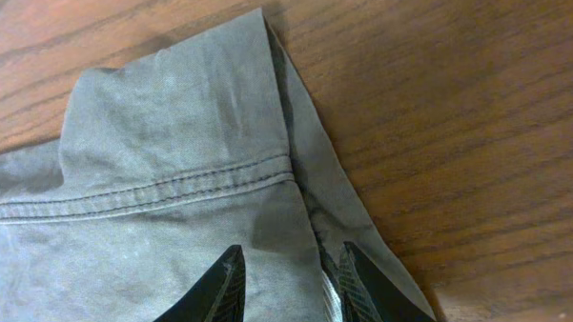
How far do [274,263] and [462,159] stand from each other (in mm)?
80

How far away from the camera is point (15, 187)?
17.2 centimetres

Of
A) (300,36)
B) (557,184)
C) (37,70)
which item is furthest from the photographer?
(37,70)

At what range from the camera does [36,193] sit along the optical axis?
164 mm

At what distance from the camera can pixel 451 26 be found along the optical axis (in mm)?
106

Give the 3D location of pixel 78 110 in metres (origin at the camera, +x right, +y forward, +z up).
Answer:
(-0.103, 0.153, 0.025)

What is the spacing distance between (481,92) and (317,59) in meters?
0.059

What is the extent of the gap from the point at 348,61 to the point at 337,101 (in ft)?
0.052

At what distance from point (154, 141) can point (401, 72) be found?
109 millimetres

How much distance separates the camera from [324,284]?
11.8 cm

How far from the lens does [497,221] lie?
10.1cm

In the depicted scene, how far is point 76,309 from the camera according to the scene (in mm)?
159

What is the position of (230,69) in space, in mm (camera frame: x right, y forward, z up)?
(-24, 130, 39)

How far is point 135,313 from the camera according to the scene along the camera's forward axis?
14.8 centimetres

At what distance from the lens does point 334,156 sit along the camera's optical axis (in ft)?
0.388

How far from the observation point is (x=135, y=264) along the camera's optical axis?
14.7 cm

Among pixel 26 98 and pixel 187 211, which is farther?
pixel 26 98

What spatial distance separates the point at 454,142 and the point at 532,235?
38mm

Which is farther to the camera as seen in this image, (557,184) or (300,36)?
(300,36)

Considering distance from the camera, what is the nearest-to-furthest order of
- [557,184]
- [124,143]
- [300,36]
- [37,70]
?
[557,184] < [300,36] < [124,143] < [37,70]

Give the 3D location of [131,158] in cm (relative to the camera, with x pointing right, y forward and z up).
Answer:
(-7.2, 14.5, 0.1)

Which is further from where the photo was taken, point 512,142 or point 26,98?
point 26,98

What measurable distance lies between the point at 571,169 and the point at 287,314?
0.110 m
